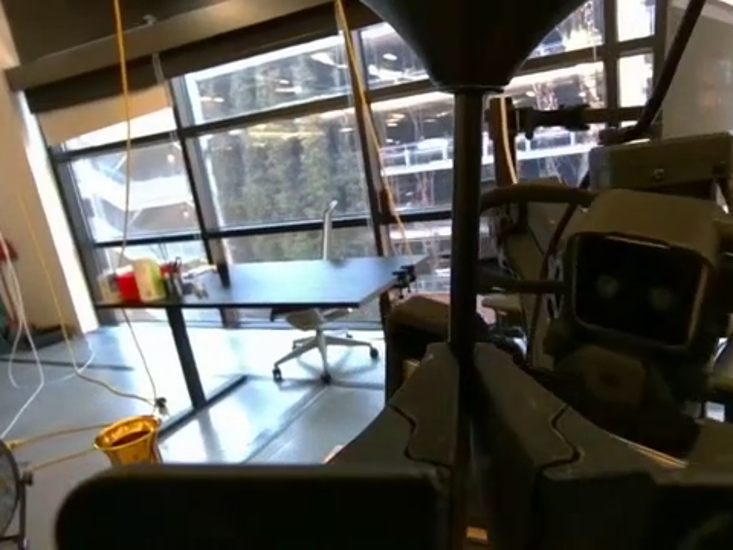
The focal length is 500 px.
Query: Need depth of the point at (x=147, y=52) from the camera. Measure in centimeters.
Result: 376.1 centimeters.
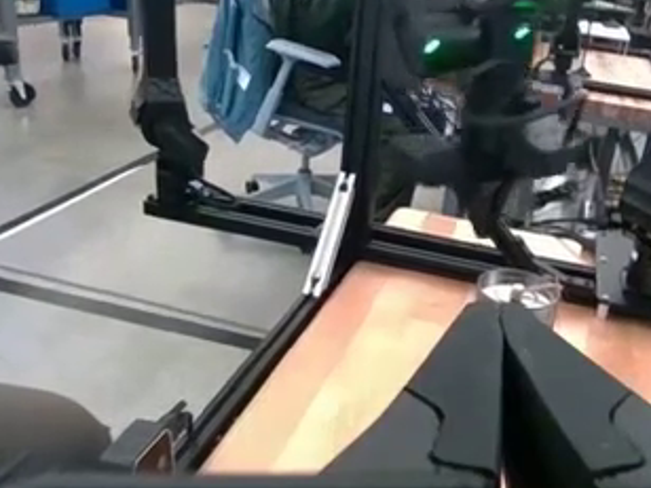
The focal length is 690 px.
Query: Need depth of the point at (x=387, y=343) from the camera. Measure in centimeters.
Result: 69.0 centimeters.
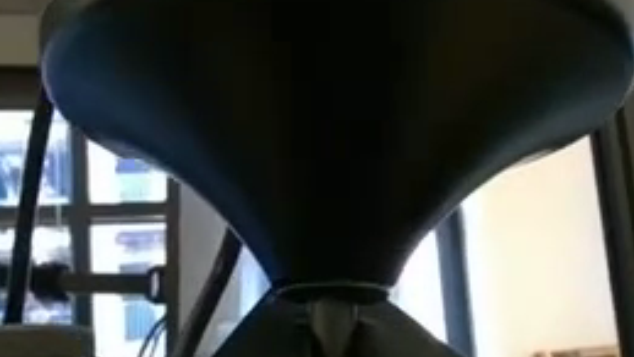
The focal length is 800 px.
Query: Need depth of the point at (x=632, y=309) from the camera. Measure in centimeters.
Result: 50.1 centimeters.
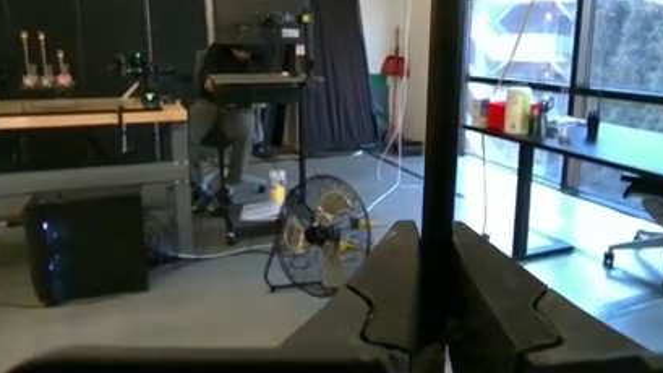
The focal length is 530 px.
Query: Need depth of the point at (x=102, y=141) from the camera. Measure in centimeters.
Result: 273.9 centimeters.
